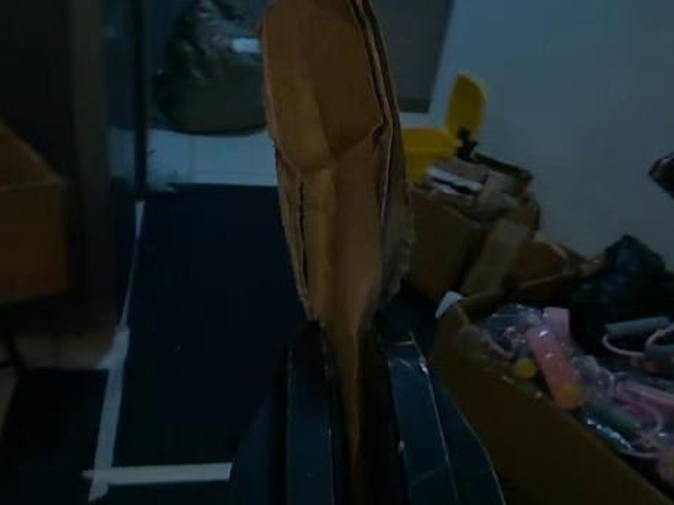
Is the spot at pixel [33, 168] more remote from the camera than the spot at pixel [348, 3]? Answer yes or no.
Yes.
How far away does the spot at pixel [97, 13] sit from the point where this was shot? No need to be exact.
0.96m.
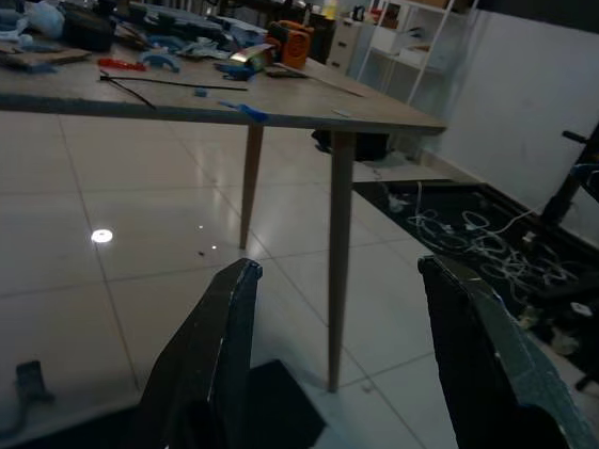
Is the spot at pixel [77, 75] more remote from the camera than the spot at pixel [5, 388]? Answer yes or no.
No.
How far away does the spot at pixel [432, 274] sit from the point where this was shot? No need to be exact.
0.10m.
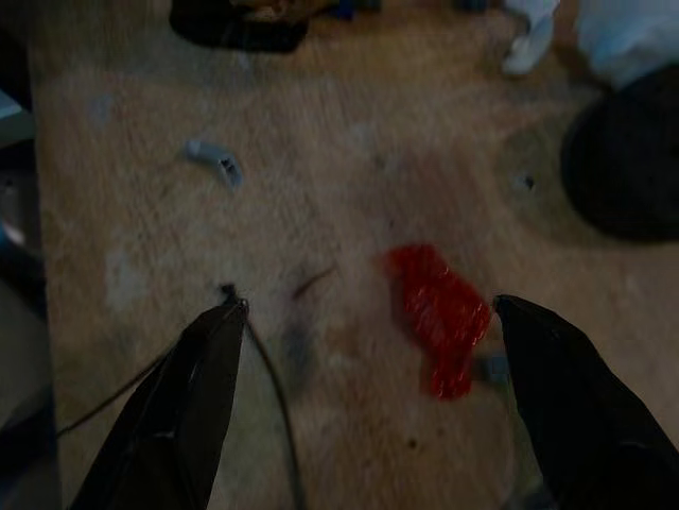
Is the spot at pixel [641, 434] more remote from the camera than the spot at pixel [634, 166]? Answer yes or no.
No.
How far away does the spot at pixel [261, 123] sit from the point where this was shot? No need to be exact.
0.22m.
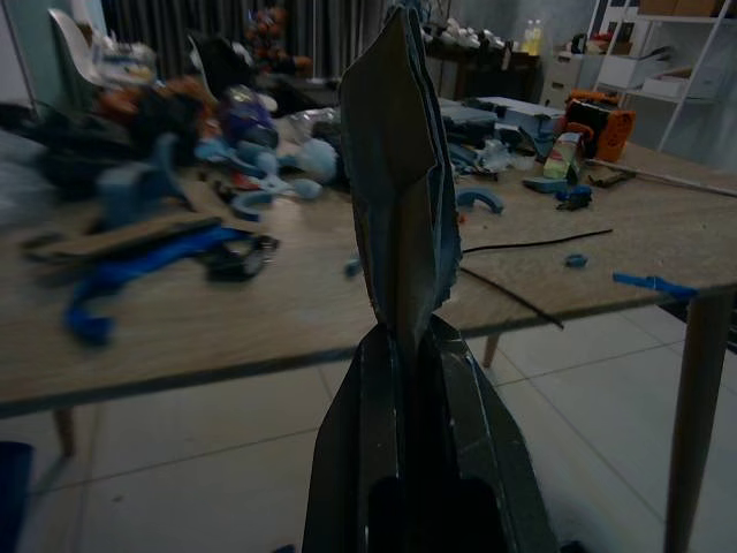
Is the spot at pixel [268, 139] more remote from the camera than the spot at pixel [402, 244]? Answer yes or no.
Yes.
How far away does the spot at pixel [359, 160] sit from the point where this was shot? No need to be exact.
0.11m.
